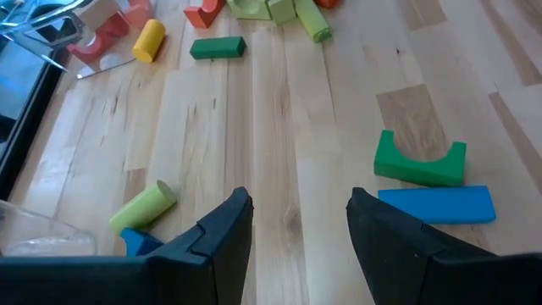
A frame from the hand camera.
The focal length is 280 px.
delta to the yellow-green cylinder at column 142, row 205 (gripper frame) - Left by 139 mm, then down by 82 mm, then forward by 137 mm.
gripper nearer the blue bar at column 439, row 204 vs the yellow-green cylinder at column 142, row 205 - The blue bar.
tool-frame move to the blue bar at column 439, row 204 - Right by 111 mm, then down by 47 mm, then forward by 80 mm.
